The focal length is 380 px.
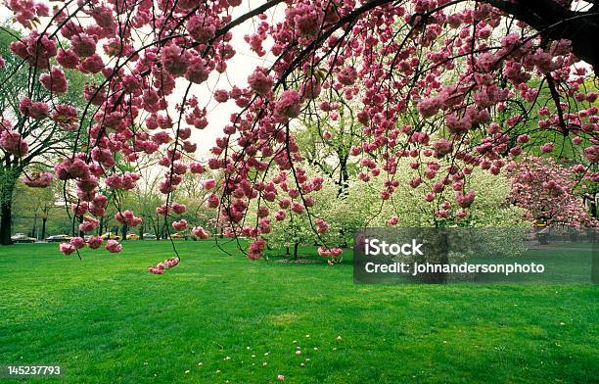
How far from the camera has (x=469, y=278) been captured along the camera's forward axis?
9.77m

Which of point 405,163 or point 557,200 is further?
point 557,200

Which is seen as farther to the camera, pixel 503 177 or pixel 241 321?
pixel 503 177

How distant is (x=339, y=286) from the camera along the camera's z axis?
875 cm

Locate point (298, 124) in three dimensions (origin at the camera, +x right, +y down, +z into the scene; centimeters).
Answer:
(-8, -356, 2028)

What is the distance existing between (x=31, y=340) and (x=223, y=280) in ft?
16.4

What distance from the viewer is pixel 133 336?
5.18m

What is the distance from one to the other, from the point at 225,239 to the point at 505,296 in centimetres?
2511

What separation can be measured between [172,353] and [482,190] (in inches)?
294

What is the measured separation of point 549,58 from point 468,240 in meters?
7.11

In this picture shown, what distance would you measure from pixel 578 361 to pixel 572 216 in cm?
1539

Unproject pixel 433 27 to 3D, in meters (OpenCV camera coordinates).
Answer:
(1.48, -1.82, 4.23)

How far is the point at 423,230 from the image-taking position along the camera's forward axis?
8.65 m

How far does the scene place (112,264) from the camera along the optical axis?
1349 centimetres

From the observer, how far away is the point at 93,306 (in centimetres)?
696

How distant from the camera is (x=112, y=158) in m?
2.37

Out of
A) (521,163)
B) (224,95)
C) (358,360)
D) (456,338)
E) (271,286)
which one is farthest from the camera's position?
(521,163)

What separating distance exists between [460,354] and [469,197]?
2014mm

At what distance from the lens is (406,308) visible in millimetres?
6707

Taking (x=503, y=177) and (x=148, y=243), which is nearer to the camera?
(x=503, y=177)

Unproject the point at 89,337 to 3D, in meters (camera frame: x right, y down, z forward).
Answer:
(-2.83, 1.96, 5.14)

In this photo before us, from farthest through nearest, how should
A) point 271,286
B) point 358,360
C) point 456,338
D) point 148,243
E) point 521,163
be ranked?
point 148,243, point 521,163, point 271,286, point 456,338, point 358,360

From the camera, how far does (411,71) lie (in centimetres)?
427
